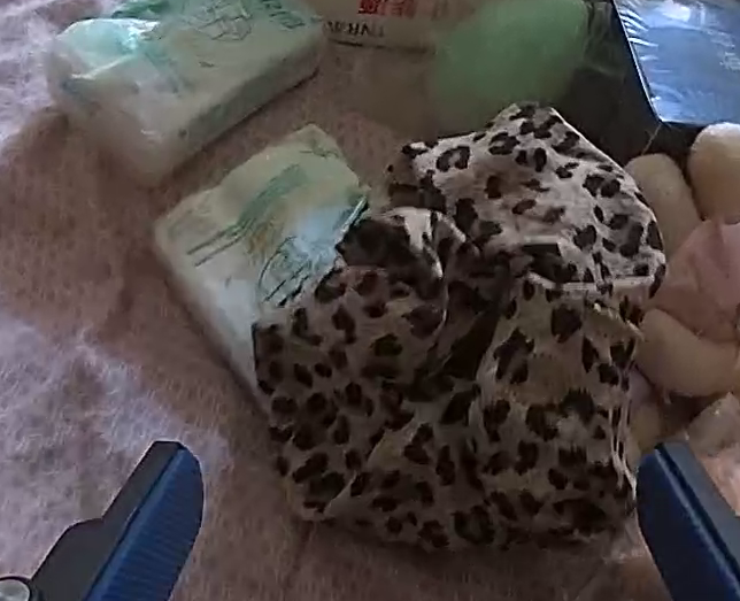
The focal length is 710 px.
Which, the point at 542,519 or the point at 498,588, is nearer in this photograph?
the point at 542,519

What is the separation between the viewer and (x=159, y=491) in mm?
104

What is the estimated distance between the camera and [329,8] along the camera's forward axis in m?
0.216

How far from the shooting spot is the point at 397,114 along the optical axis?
22.2cm

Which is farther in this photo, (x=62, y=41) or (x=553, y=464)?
(x=62, y=41)

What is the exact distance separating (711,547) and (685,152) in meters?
0.121

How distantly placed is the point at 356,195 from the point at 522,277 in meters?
0.058

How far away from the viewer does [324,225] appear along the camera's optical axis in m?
0.174

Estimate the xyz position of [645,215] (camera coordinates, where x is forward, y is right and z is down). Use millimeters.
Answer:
(147, 61, -19)

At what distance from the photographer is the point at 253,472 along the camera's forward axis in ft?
0.545

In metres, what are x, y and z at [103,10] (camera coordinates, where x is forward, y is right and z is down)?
(0.209, -0.090, -0.094)

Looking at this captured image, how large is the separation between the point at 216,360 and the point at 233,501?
3.7cm

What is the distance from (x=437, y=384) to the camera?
0.474 feet

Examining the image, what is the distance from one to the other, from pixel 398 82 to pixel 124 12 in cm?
9.2

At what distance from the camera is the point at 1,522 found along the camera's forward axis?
148 millimetres

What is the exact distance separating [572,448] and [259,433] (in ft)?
0.256

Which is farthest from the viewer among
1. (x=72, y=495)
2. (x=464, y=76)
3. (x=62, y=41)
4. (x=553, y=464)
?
(x=464, y=76)

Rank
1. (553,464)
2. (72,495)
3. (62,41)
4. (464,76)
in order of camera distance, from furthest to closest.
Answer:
(464,76) → (62,41) → (72,495) → (553,464)

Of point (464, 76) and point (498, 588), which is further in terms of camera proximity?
point (464, 76)

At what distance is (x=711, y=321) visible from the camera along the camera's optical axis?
6.71 inches

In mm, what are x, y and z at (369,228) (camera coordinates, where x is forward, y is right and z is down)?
(143, 0, -15)

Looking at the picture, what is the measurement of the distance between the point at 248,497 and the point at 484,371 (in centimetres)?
6.6

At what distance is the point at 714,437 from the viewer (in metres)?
0.149
